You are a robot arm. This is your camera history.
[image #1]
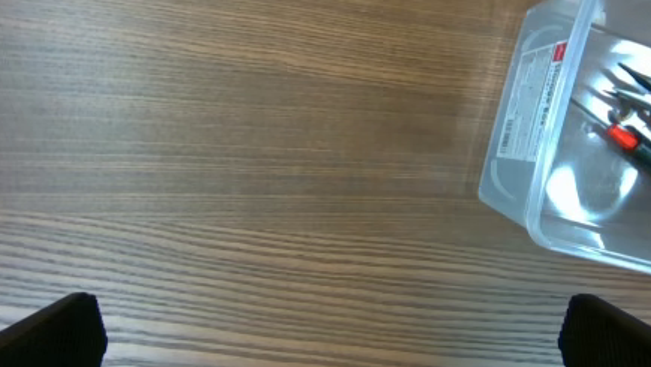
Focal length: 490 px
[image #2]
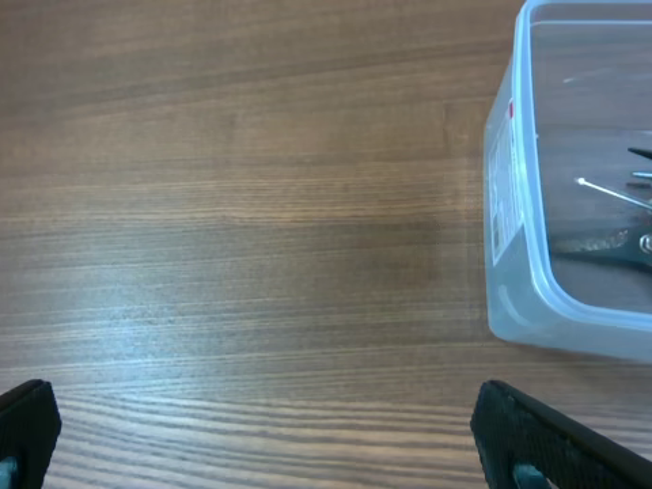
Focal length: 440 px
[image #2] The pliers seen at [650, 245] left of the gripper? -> No.
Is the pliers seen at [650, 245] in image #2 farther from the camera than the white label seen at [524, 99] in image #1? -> No.
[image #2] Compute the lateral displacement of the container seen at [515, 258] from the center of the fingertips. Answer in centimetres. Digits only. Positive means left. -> -12.1
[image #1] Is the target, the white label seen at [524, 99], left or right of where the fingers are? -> right
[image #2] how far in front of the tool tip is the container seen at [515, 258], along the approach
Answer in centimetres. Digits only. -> 12.0
